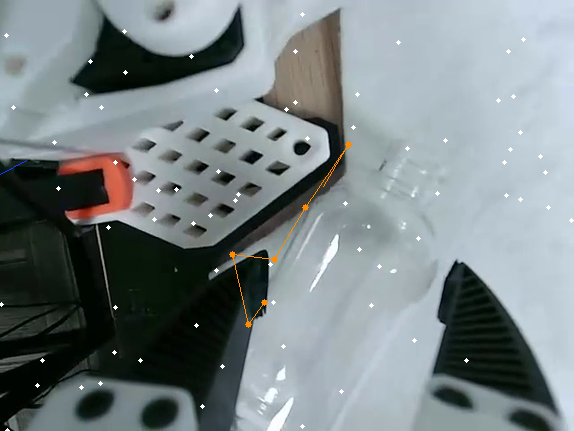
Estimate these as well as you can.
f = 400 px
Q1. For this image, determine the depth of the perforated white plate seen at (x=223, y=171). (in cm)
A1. 14.2

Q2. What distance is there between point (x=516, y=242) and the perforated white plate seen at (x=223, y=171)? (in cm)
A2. 10.6

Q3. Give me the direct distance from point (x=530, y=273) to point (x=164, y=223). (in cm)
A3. 13.1

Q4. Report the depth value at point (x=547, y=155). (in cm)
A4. 14.1

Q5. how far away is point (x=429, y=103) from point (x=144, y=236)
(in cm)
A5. 11.7

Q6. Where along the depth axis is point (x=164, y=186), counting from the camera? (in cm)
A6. 14.4

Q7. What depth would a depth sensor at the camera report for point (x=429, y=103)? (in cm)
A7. 14.2

